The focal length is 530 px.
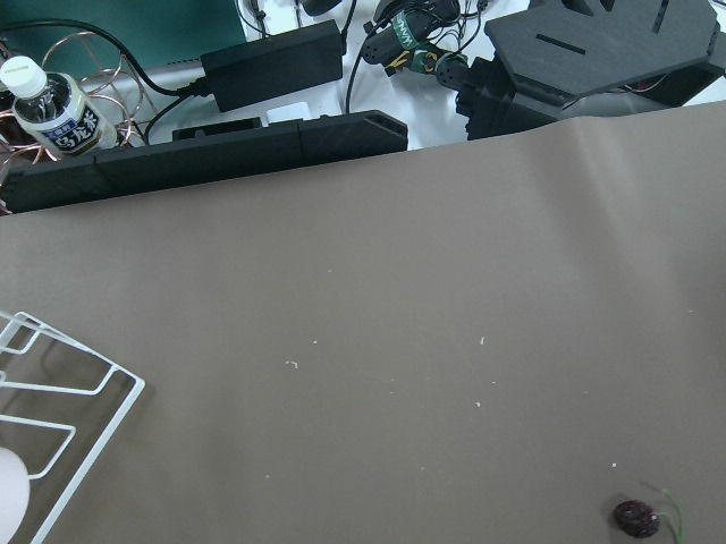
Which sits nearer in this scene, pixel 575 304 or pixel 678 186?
pixel 575 304

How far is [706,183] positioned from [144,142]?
1.906 feet

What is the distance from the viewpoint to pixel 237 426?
0.439 metres

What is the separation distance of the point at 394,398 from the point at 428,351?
5.0cm

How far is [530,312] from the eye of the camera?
47.2 centimetres

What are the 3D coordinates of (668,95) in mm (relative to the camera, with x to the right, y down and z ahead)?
(374, -220, 645)

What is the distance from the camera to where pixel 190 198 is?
1.679ft

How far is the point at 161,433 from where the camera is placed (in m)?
0.436

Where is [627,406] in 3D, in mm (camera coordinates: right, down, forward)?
(222, 111, 444)

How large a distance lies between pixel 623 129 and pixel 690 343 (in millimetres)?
223

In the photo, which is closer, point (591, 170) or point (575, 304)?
point (575, 304)

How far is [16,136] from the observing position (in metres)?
0.594

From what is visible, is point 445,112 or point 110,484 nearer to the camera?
point 110,484

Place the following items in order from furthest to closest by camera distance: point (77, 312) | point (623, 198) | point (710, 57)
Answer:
point (710, 57) > point (623, 198) > point (77, 312)

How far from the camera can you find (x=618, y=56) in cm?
54.4

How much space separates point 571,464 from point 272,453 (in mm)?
243

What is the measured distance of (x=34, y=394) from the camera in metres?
0.447

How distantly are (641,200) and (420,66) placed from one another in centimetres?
31.8

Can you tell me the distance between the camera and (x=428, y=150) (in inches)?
20.86

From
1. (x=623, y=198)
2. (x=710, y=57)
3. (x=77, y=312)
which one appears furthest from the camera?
(x=710, y=57)

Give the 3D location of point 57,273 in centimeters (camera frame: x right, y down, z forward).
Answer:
(-28.2, -0.1, 48.5)

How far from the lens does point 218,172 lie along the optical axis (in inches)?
20.30

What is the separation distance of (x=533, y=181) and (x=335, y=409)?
289 millimetres
